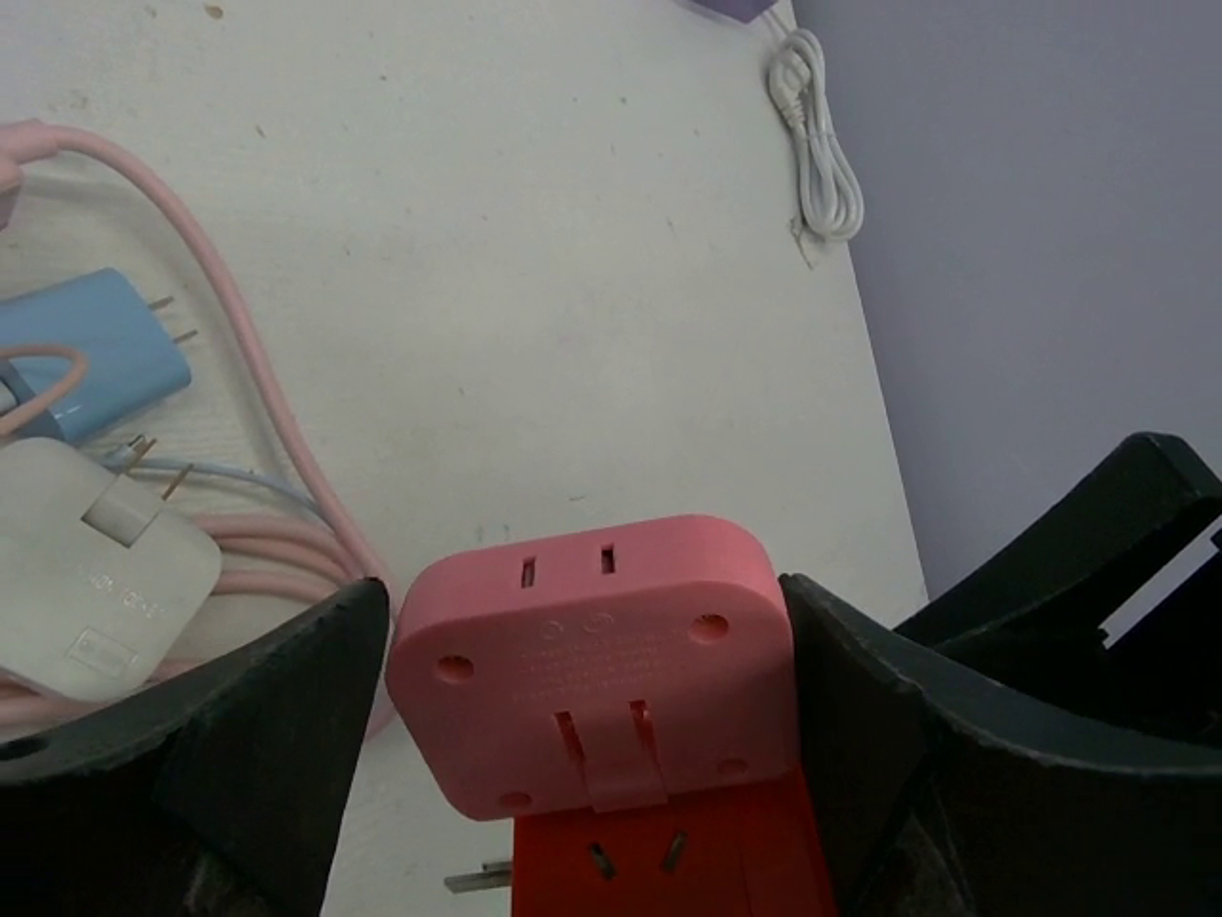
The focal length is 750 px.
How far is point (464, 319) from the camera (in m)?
0.348
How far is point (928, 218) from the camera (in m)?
0.681
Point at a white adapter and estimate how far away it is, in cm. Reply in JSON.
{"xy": [107, 572], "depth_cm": 20.2}
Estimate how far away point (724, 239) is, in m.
0.527
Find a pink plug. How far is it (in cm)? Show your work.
Location: (604, 669)
Edges: (396, 706), (791, 639)
Apparent size = sqrt((791 - 396)**2 + (706 - 639)**2) = 401 px
True size ~ 6.1 cm
Distance = focal length * true size / apparent size = 750 * 6.1 / 401 = 11.4 cm
